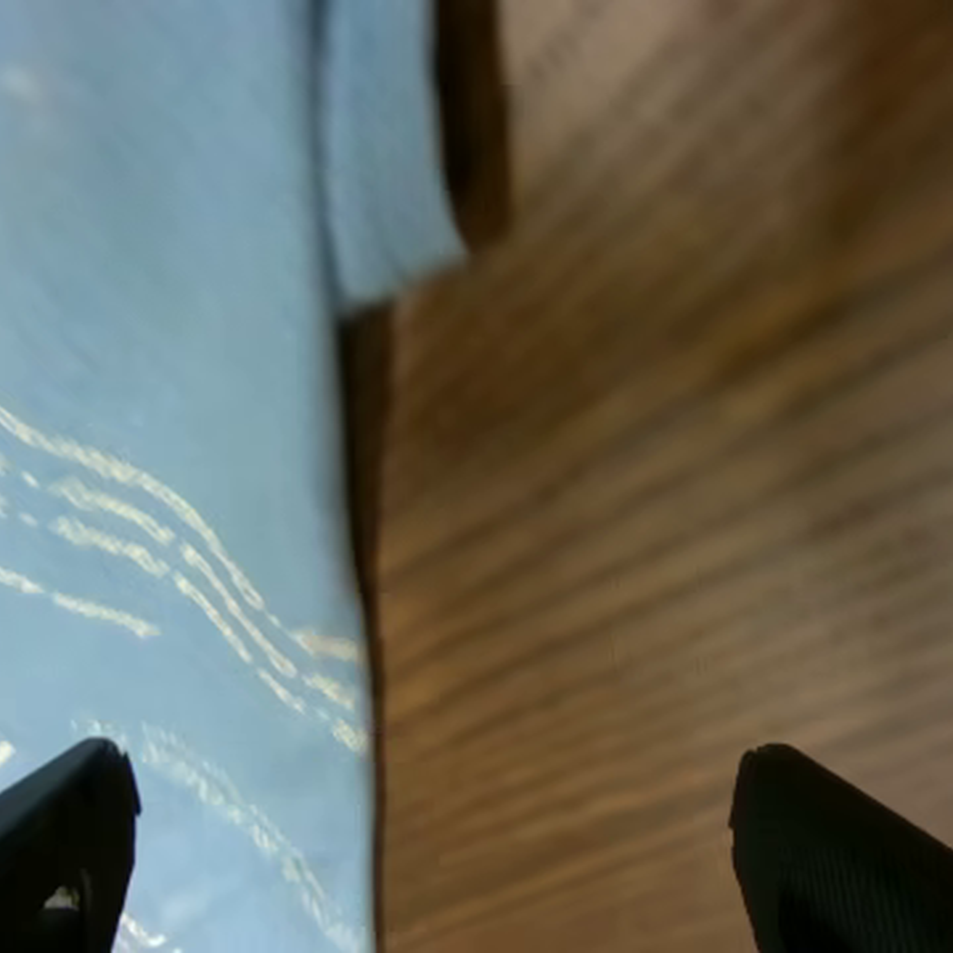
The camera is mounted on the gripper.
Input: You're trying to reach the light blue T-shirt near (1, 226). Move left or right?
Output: Left.
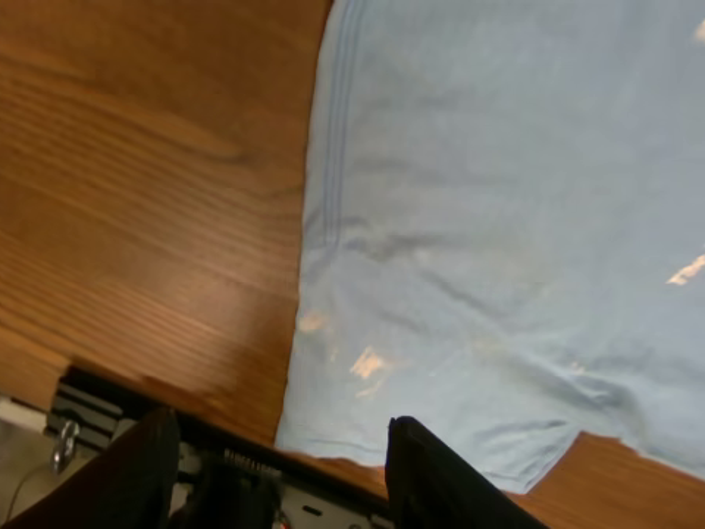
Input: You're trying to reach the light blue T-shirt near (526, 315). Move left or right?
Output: Right.
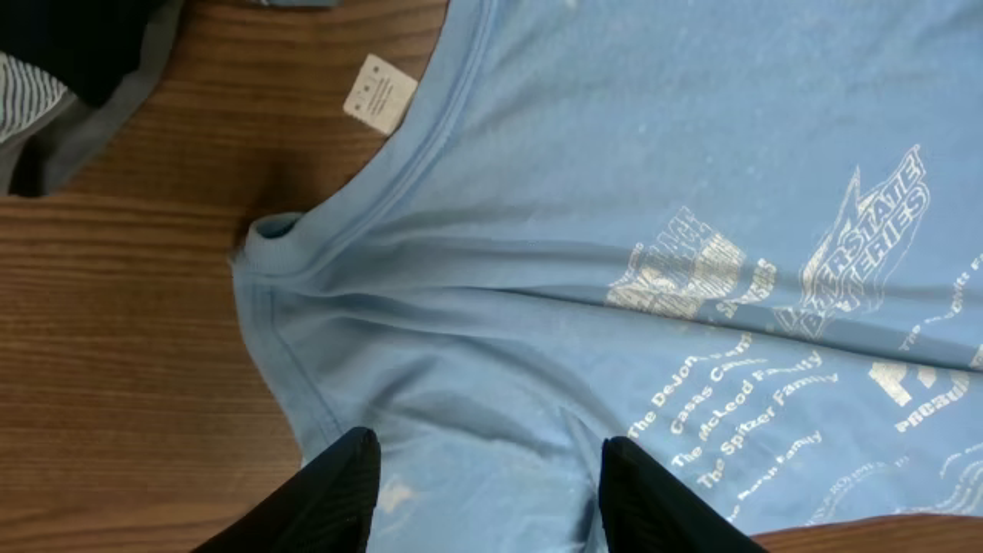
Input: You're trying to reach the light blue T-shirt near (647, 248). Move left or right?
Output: Right.
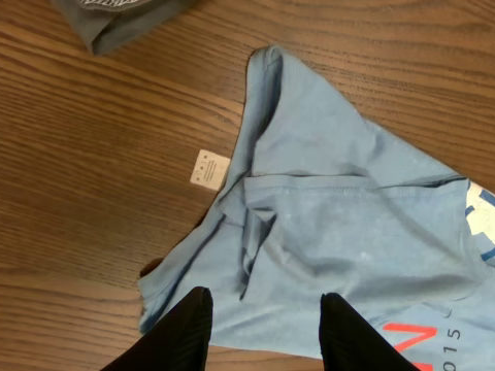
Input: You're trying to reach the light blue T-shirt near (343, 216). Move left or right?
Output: Right.
